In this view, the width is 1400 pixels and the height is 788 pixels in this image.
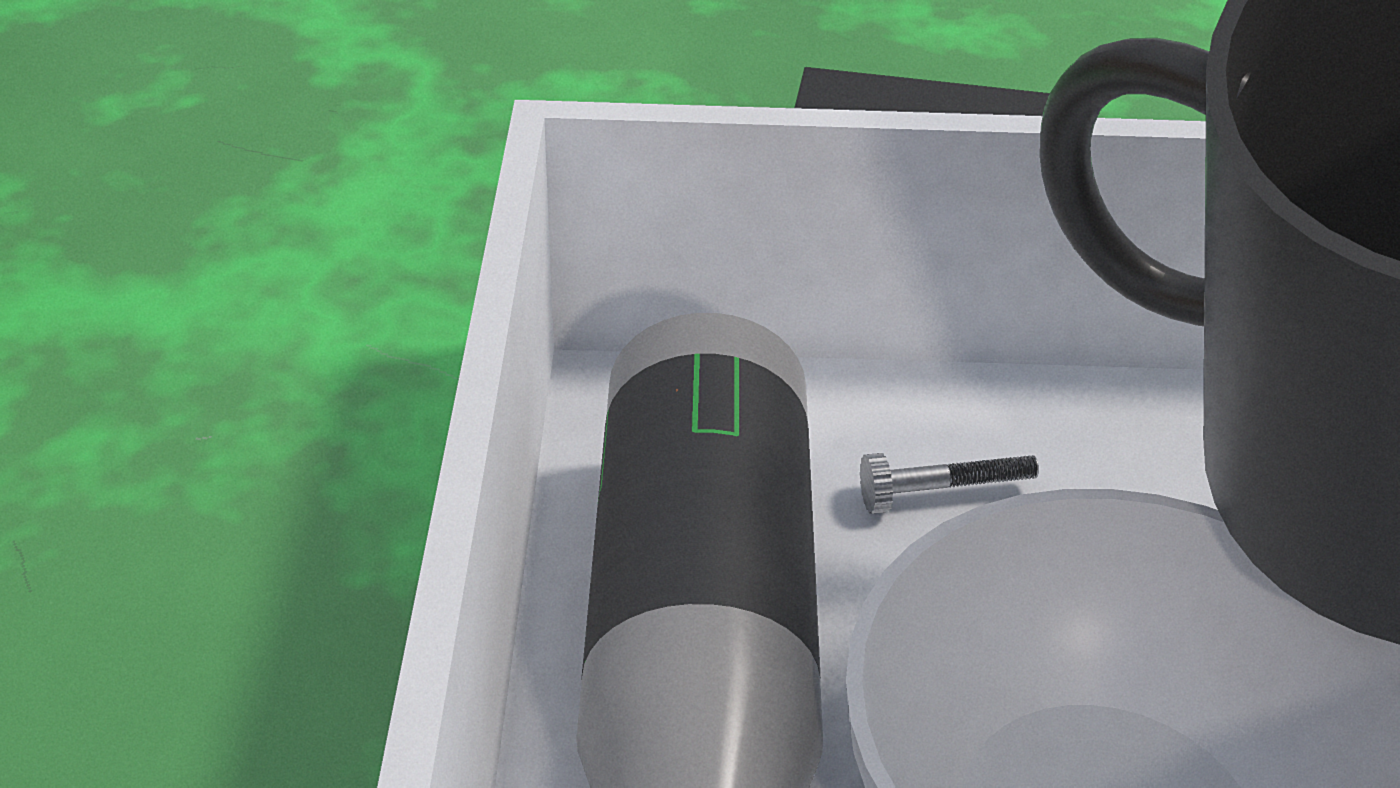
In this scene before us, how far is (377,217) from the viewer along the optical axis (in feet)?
1.622

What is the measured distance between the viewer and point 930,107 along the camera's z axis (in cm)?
49.6

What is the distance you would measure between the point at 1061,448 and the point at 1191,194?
0.071m

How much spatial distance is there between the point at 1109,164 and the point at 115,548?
25.6 centimetres

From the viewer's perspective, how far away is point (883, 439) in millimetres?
420

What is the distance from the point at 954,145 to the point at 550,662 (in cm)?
15.7

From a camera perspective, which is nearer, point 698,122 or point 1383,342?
point 1383,342

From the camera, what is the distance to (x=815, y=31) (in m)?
0.589

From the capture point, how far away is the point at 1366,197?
0.336m

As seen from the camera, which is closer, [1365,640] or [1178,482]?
[1365,640]

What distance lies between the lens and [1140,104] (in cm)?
55.6

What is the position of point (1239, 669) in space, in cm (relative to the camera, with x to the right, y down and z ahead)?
(11.2, 5.7, 34.4)

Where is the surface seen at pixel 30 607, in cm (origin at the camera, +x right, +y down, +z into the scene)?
(-15.2, 4.8, 37.4)

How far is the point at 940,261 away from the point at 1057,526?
10.0 centimetres

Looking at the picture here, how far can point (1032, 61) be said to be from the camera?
1.890ft

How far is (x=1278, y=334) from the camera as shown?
0.870ft

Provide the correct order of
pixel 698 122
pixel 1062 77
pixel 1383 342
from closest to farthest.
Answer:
pixel 1383 342, pixel 1062 77, pixel 698 122

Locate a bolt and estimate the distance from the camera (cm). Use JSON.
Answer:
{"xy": [935, 477], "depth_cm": 39.7}
